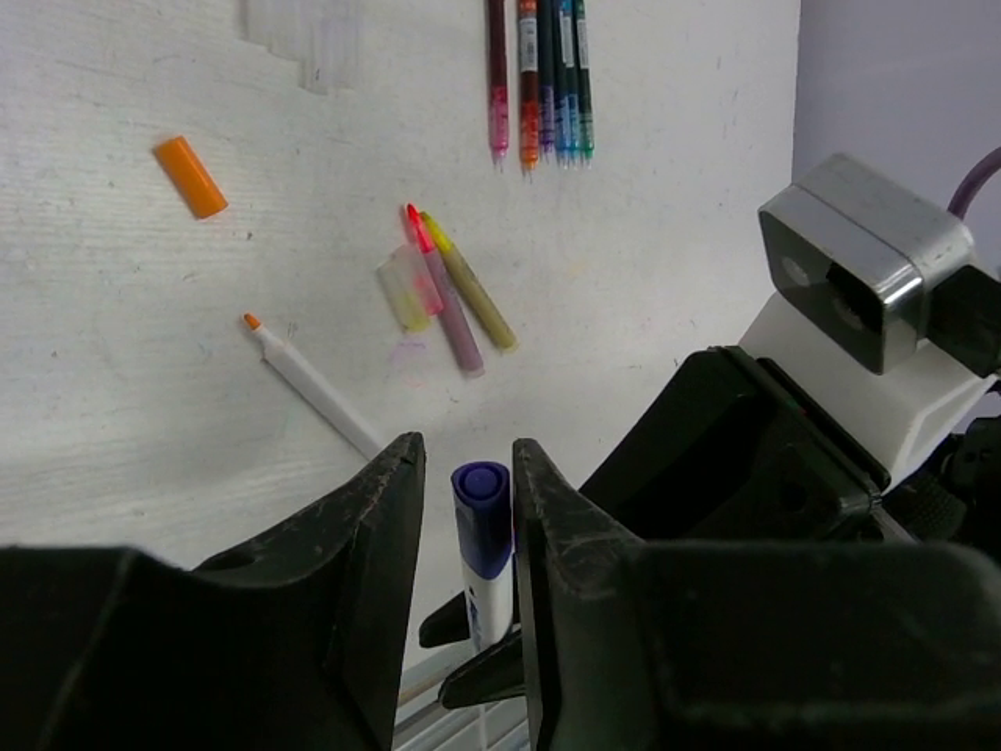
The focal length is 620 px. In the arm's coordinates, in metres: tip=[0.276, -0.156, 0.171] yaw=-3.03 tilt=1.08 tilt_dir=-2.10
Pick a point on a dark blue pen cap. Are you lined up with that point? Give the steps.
Dark blue pen cap: at (480, 485)
Going straight down, the gripper lands at: (197, 396)
Offset right in the picture: about -0.011 m, ignoring height (the point only appears right of the landing spot because of the viewpoint)
Offset up in the picture: about -0.004 m
Picture right, in the arm's axes = (cos(yaw), sin(yaw)) = (cos(-3.03), sin(-3.03)) = (-0.994, -0.111)
Picture up, in the arm's axes = (-sin(yaw), cos(yaw)) = (0.111, -0.994)
Move = offset right * picture right + offset up * picture up = -0.011 * (-0.994, -0.111) + (-0.004) * (0.111, -0.994) = (0.010, 0.005) m
Goal = tip + move = (0.276, -0.156) + (0.010, 0.005) = (0.286, -0.151) m
Distance to move = sqrt(0.010^2 + 0.005^2) = 0.011 m
Lined up (within 0.02 m)? 0.011 < 0.02, so yes
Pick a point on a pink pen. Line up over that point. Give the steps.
Pink pen: at (454, 319)
Going straight down, the gripper lands at: (197, 396)
Offset right in the picture: about 0.138 m
Offset up in the picture: about 0.031 m
Picture right, in the arm's axes = (cos(yaw), sin(yaw)) = (cos(-3.03), sin(-3.03)) = (-0.994, -0.111)
Picture up, in the arm's axes = (-sin(yaw), cos(yaw)) = (0.111, -0.994)
Move = offset right * picture right + offset up * picture up = 0.138 * (-0.994, -0.111) + 0.031 * (0.111, -0.994) = (-0.134, -0.046) m
Goal = tip + move = (0.276, -0.156) + (-0.134, -0.046) = (0.142, -0.202) m
Distance to move = sqrt((-0.134)^2 + (-0.046)^2) = 0.142 m
Lined up before the move (within 0.02 m)? 0.142 >= 0.02, so no
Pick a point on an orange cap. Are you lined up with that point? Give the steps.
Orange cap: at (175, 155)
Going straight down, the gripper lands at: (197, 396)
Offset right in the picture: about -0.006 m
Offset up in the picture: about 0.095 m
Picture right, in the arm's axes = (cos(yaw), sin(yaw)) = (cos(-3.03), sin(-3.03)) = (-0.994, -0.111)
Picture up, in the arm's axes = (-sin(yaw), cos(yaw)) = (0.111, -0.994)
Move = offset right * picture right + offset up * picture up = -0.006 * (-0.994, -0.111) + 0.095 * (0.111, -0.994) = (0.017, -0.094) m
Goal = tip + move = (0.276, -0.156) + (0.017, -0.094) = (0.293, -0.250) m
Distance to move = sqrt(0.017^2 + (-0.094)^2) = 0.096 m
Lined up (within 0.02 m)? 0.096 >= 0.02, so no
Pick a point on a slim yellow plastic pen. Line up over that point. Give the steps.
Slim yellow plastic pen: at (471, 290)
Going straight down, the gripper lands at: (197, 396)
Offset right in the picture: about 0.151 m
Offset up in the picture: about 0.048 m
Picture right, in the arm's axes = (cos(yaw), sin(yaw)) = (cos(-3.03), sin(-3.03)) = (-0.994, -0.111)
Picture up, in the arm's axes = (-sin(yaw), cos(yaw)) = (0.111, -0.994)
Move = offset right * picture right + offset up * picture up = 0.151 * (-0.994, -0.111) + 0.048 * (0.111, -0.994) = (-0.145, -0.064) m
Goal = tip + move = (0.276, -0.156) + (-0.145, -0.064) = (0.131, -0.220) m
Distance to move = sqrt((-0.145)^2 + (-0.064)^2) = 0.158 m
Lined up before the move (within 0.02 m)? 0.158 >= 0.02, so no
